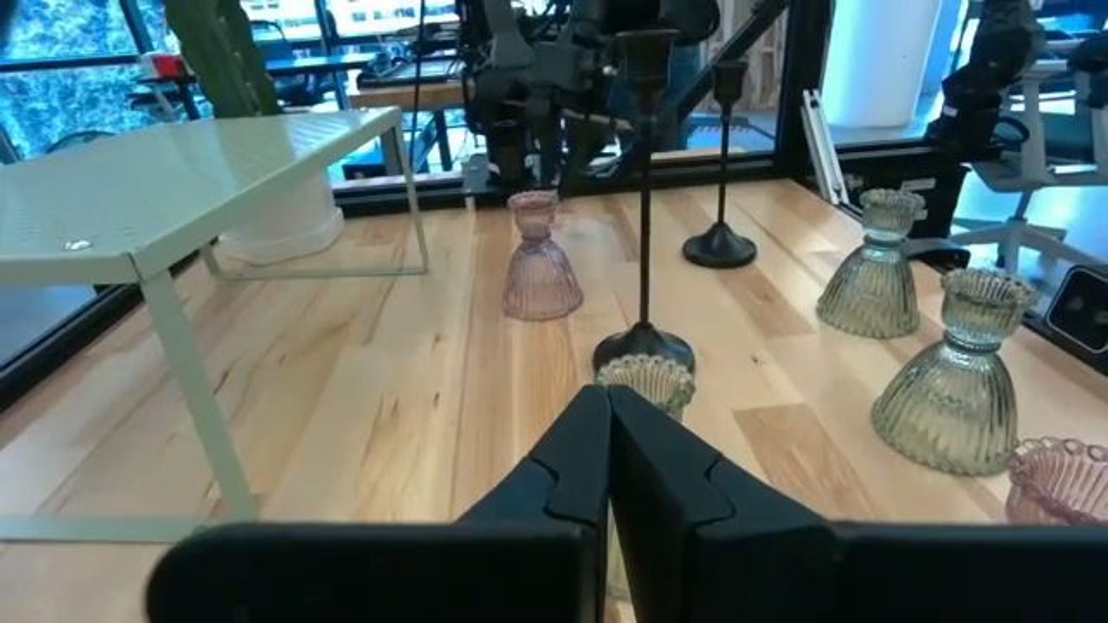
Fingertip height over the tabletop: 6.1 inches
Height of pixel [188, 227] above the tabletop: 6.0 inches
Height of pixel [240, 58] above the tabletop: 7.8 inches
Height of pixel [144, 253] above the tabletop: 6.0 inches
